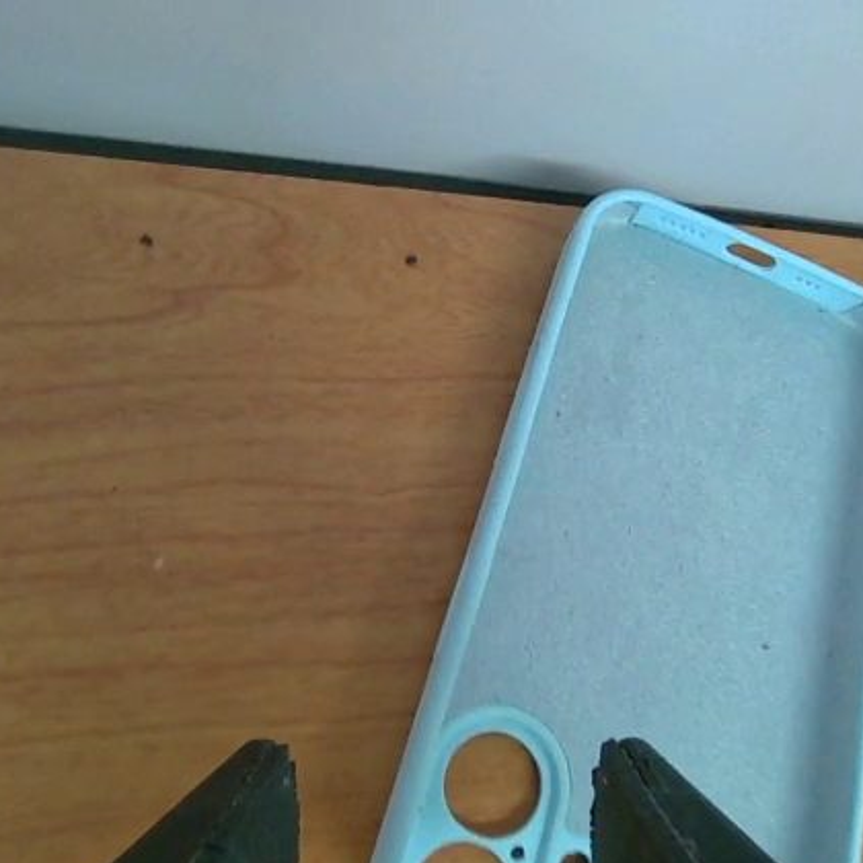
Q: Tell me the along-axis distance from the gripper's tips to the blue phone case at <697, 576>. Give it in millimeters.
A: Approx. 56 mm
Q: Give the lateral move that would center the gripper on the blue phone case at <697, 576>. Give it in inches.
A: Right 1.8 in
